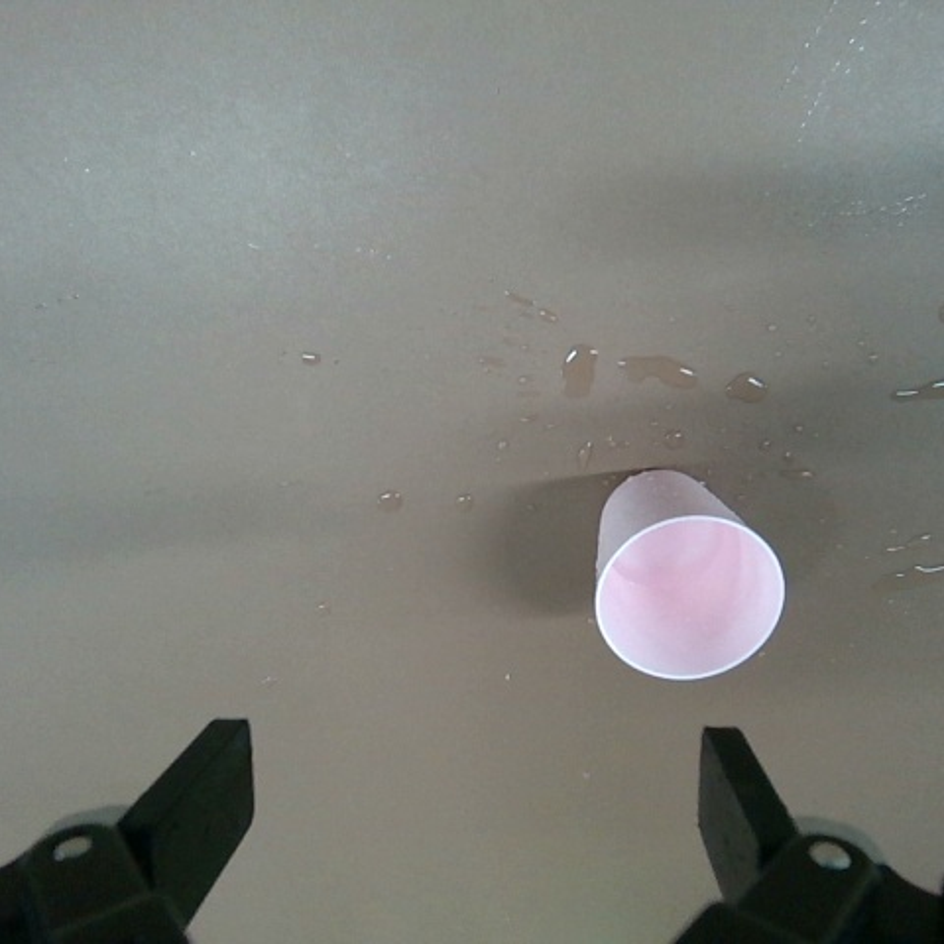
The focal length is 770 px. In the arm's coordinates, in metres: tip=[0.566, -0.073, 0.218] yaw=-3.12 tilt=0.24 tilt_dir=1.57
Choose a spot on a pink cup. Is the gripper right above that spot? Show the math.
Pink cup: pixel (687, 583)
Spot straight below the gripper: (505, 459)
Error right in the image: about 0.090 m
Error up in the image: about -0.061 m
Image right, in the arm's axes = (cos(yaw), sin(yaw)) = (cos(-3.12), sin(-3.12)) = (-1.000, -0.022)
Image up, in the arm's axes = (-sin(yaw), cos(yaw)) = (0.022, -1.000)
Move = error right * image right + error up * image up = 0.090 * (-1.000, -0.022) + (-0.061) * (0.022, -1.000) = (-0.091, 0.059) m
Goal = tip + move = (0.566, -0.073) + (-0.091, 0.059) = (0.475, -0.014) m
Distance to move = sqrt((-0.091)^2 + 0.059^2) = 0.108 m
Lined up (within 0.02 m)? 0.108 >= 0.02, so no
